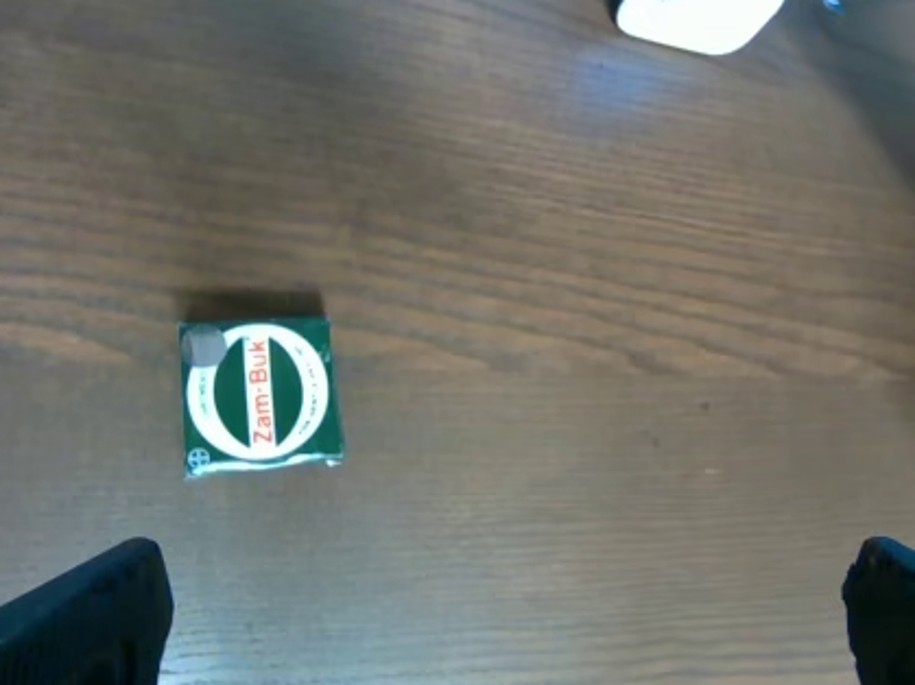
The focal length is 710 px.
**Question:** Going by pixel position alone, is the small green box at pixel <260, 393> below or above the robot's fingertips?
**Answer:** Above.

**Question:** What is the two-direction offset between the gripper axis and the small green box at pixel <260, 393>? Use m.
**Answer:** 0.099 meters to the left, 0.080 meters down.

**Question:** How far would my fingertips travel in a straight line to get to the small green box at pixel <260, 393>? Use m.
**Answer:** 0.222 meters.

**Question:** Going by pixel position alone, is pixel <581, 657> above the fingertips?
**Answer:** No.

